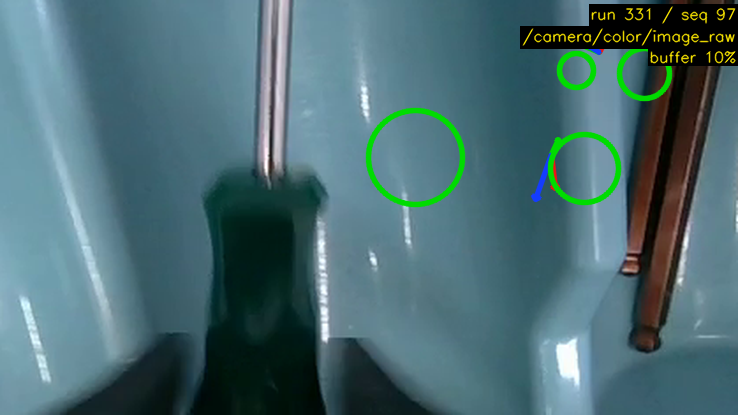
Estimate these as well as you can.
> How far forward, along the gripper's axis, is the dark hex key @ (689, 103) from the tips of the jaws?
about 10 cm
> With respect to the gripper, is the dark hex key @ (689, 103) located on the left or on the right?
right
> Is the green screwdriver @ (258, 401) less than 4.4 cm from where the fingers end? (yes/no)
yes
